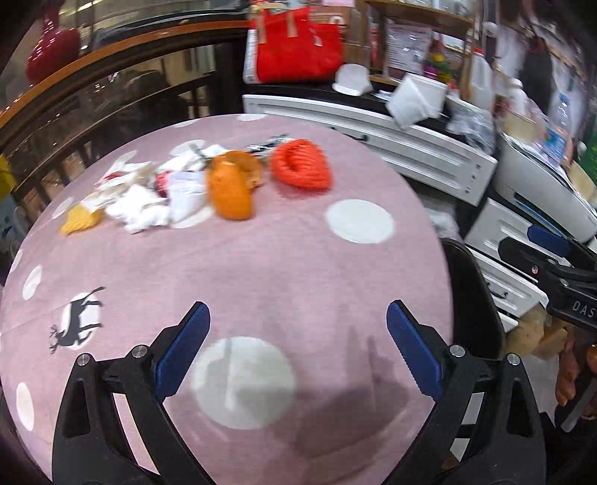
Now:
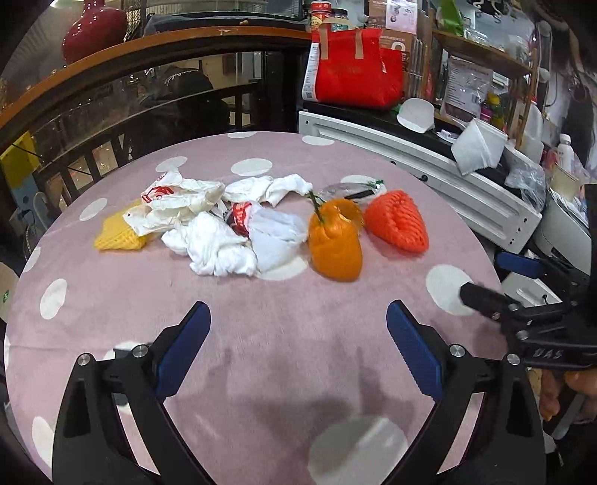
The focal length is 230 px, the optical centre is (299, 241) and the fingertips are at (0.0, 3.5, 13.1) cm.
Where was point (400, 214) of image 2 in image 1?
[295, 157]
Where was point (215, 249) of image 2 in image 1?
[140, 208]
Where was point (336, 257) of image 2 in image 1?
[223, 197]
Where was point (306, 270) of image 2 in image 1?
[211, 216]
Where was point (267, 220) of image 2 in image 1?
[180, 180]
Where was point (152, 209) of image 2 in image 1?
[101, 192]
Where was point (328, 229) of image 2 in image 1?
[214, 175]
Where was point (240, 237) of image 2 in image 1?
[162, 198]
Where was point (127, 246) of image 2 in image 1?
[84, 225]
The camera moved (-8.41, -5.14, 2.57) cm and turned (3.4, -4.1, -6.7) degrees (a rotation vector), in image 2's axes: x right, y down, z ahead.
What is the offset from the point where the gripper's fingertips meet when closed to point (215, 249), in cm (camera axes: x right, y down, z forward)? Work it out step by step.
In image 1: (140, 208)
Lens distortion: too large to triangulate
Depth by eye ≈ 20.7 cm
Right of the camera ≈ -7.9 cm
Down from the camera ≈ 0.7 cm
From the fingertips = (right, down, depth) - fingertips = (-7.9, 0.7, 20.7) - (0.0, 3.5, 13.1) = (-7.9, -2.8, 7.6) cm
Would closing now pinch that exact spot? no
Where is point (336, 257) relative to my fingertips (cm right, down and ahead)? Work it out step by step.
In image 1: (223, 197)
Lens distortion: small
Corrected for the turn = (223, 197) rotated by (-3.4, 4.1, 6.7) degrees = (246, 204)
Disparity in x = 246 - 336 = -90 px
Pixels from centre = 246 - 299 = -53 px
Depth = (focal length · move right - pixels from centre · move ahead) / disparity = (230 · (-8.41) - (-53) · 2.57) / (-90) = (-1934.3 - (-136.21)) / (-90) = -1798.09 / (-90) = 20.0 cm
Right of the camera = (x - centre x) · depth / focal length = (336 - 299) · 20.0 / 230 = 3.2 cm
Down from the camera = (y - centre y) · depth / focal length = (257 - 241) · 20.0 / 230 = 1.4 cm
From the fingertips = (right, down, depth) - fingertips = (3.2, 1.4, 20.0) - (0.0, 3.5, 13.1) = (3.2, -2.1, 6.9) cm
Would closing now pinch that exact spot? no
